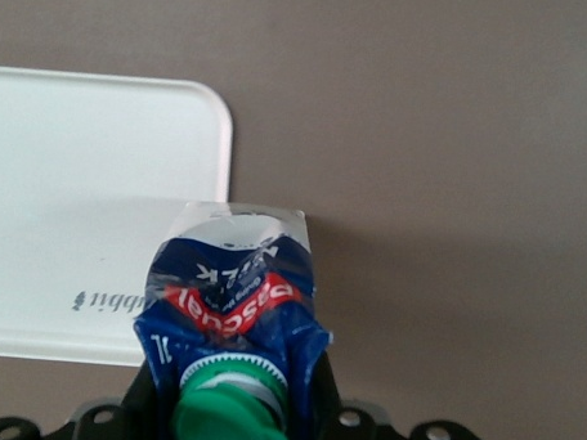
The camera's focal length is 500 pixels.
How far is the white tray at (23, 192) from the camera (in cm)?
38.6
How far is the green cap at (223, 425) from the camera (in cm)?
12.7
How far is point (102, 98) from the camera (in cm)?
36.0
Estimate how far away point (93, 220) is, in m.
0.373
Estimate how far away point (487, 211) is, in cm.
37.9
